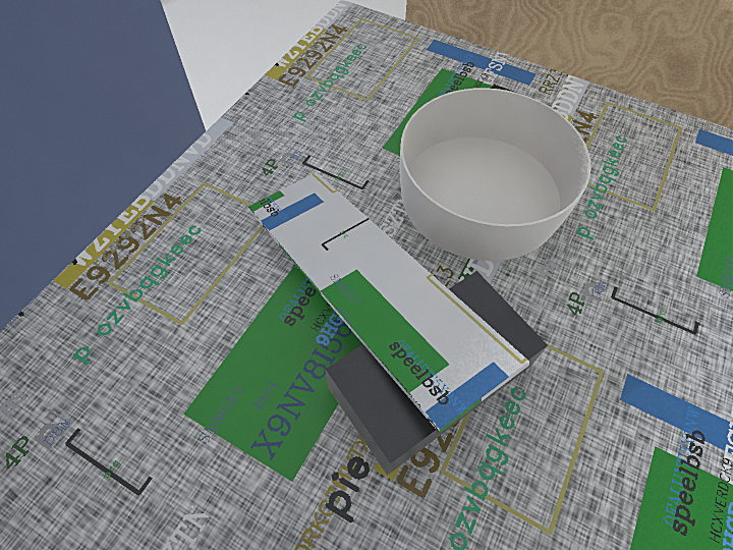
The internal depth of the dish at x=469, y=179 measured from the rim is 4.6cm.
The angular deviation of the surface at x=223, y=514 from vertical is 90°.
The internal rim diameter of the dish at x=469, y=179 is 13.4cm.
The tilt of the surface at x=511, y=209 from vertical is 90°.
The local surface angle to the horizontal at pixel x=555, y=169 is 82°.
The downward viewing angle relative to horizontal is 59°.
